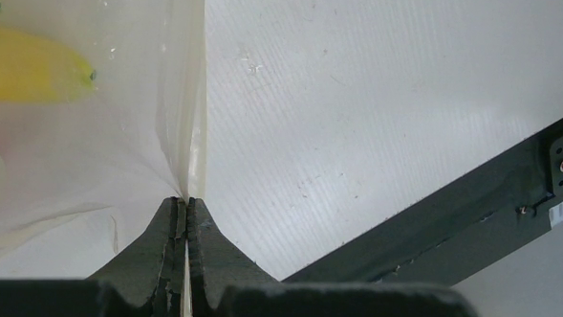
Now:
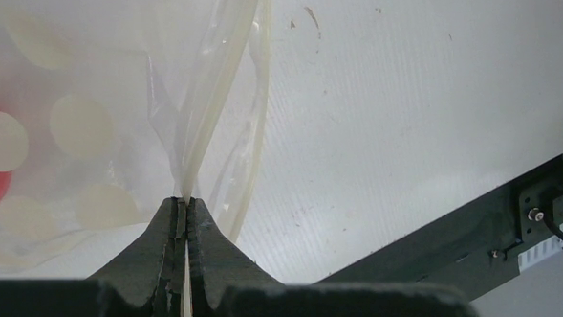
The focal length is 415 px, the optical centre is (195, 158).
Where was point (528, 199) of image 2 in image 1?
[559, 150]
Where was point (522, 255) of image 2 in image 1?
[554, 209]
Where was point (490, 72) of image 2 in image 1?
[514, 12]
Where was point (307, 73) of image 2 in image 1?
[303, 31]
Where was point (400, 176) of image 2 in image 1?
[415, 136]
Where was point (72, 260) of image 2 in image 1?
[70, 248]
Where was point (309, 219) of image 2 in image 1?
[316, 189]
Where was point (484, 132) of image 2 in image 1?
[508, 81]
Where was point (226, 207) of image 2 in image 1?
[225, 183]
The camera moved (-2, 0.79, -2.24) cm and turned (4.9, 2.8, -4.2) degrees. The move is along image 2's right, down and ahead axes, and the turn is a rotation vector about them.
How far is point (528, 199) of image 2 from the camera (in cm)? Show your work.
Same point in image 1: (559, 150)
Lens distortion: too large to triangulate
Estimated depth ≈ 41.8 cm
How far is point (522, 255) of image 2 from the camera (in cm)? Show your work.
Same point in image 1: (554, 209)
Lens distortion: too large to triangulate
Estimated depth ≈ 45.2 cm
